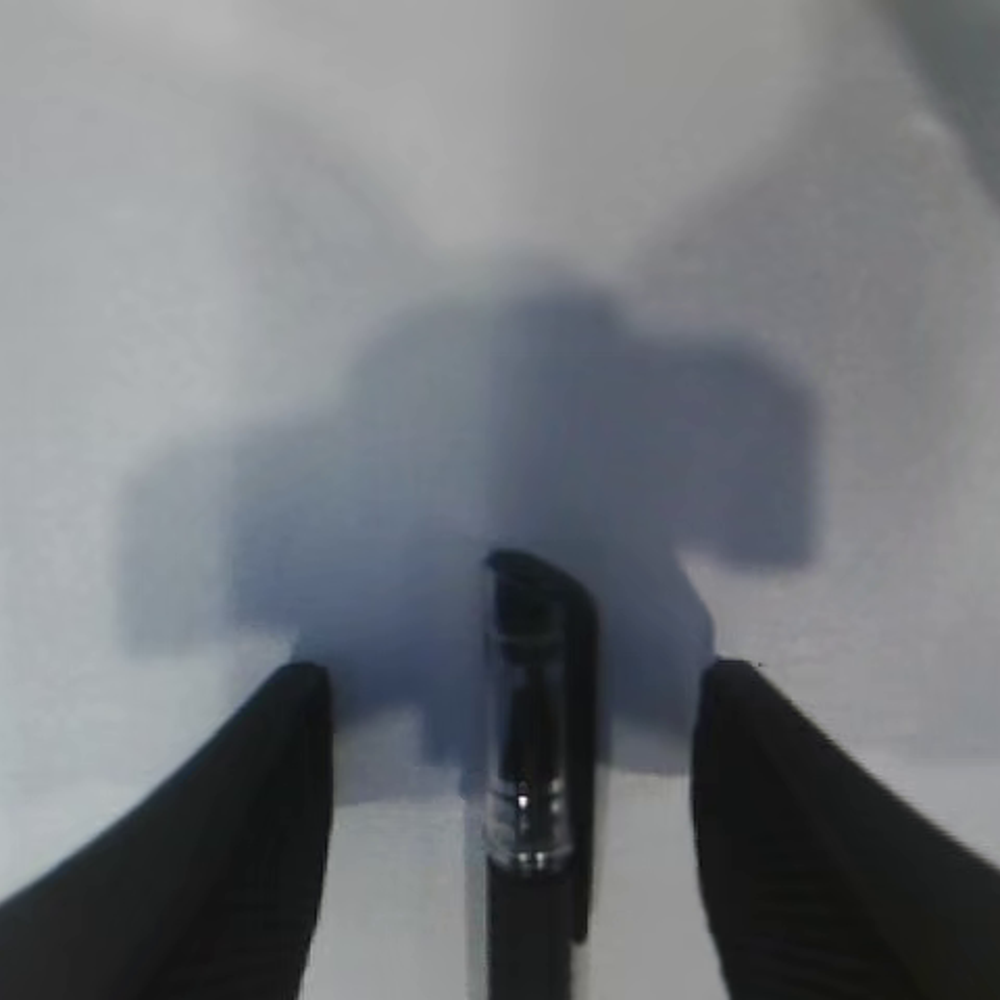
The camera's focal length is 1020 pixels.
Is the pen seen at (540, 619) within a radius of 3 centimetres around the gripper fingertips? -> yes
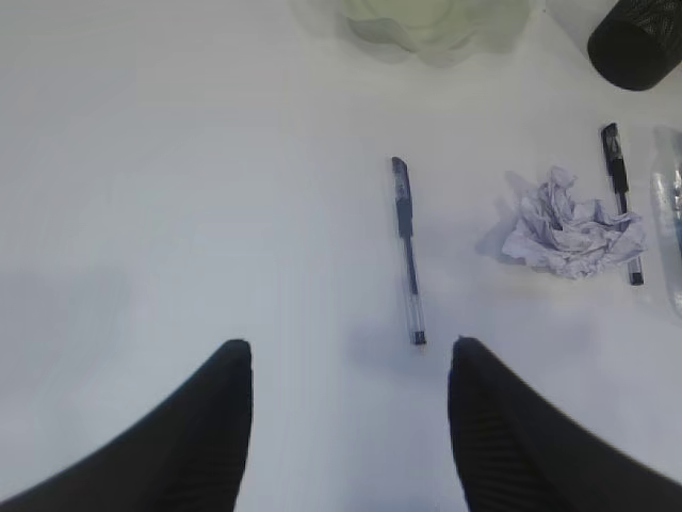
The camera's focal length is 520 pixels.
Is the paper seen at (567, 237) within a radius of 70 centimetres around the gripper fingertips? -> yes
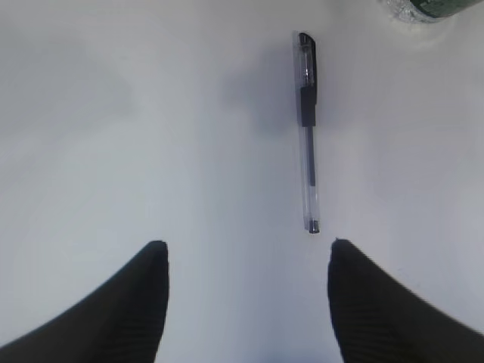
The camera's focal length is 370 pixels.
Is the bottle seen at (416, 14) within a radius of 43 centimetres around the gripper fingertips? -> yes
